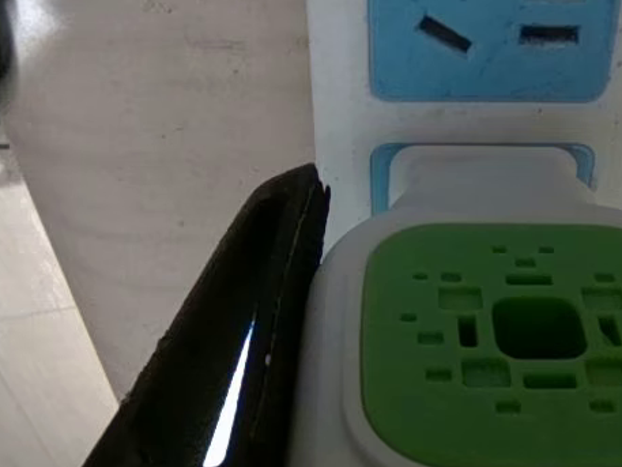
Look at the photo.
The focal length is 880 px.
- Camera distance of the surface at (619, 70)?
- Roughly 12.9 centimetres
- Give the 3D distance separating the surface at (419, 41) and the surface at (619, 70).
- Roughly 3.1 centimetres
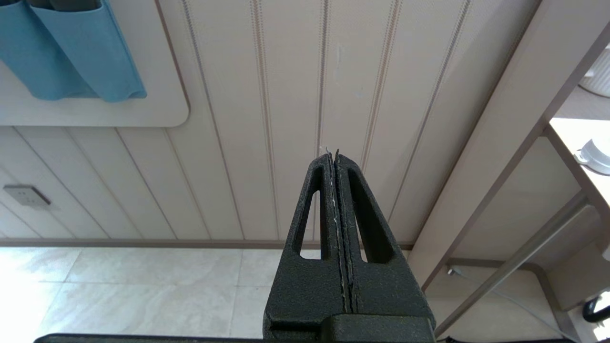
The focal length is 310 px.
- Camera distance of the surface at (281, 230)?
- Roughly 108.1 centimetres
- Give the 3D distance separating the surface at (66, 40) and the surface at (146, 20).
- Roughly 13.4 centimetres
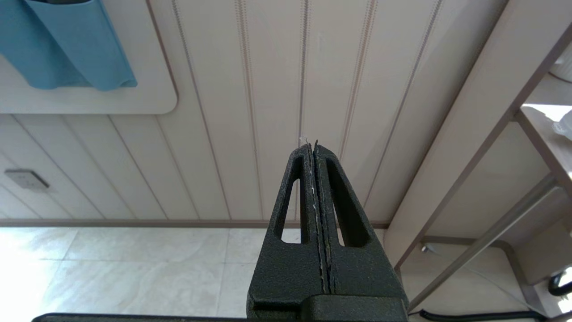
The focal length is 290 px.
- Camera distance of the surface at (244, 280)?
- Roughly 110.1 centimetres
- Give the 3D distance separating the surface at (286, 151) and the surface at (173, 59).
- Roughly 36.6 centimetres
